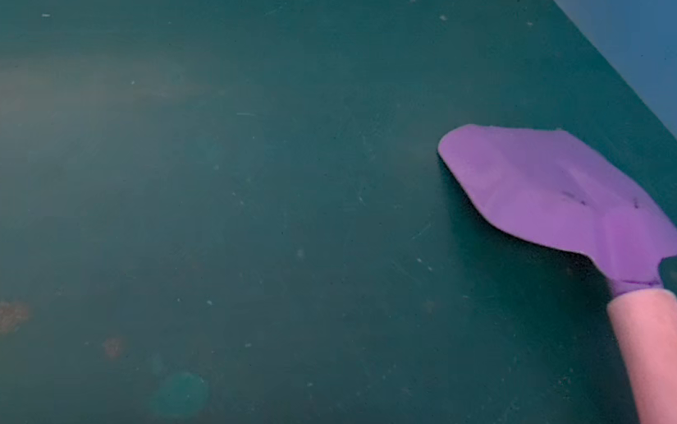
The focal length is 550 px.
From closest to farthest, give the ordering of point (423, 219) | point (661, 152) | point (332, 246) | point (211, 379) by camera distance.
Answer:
point (211, 379), point (332, 246), point (423, 219), point (661, 152)

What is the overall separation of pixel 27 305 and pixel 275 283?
0.09m

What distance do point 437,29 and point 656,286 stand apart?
0.18m

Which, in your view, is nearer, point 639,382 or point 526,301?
point 639,382

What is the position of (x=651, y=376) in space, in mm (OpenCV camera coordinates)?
(85, 46, 195)

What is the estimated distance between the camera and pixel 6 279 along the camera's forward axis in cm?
18.1

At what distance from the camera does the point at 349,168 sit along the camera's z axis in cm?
26.2

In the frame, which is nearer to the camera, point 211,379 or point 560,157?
point 211,379

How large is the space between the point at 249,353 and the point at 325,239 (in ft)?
0.20

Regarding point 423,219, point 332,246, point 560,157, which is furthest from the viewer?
point 560,157

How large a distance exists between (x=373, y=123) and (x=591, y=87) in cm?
12.0

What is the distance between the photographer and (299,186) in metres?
0.25

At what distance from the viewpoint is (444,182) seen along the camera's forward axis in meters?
0.27

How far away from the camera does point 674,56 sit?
37.0 centimetres

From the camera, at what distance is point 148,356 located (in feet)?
0.59

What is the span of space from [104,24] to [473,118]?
7.79 inches

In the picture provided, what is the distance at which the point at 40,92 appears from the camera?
0.25 m

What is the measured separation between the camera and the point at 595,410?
0.21 metres

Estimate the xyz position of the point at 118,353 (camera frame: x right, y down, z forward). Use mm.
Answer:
(-75, 45, 176)

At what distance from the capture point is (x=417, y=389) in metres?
0.20

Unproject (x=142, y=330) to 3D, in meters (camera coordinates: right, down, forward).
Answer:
(-0.069, 0.039, 0.184)

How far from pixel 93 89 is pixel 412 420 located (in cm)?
19.9

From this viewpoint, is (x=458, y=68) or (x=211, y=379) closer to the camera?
(x=211, y=379)
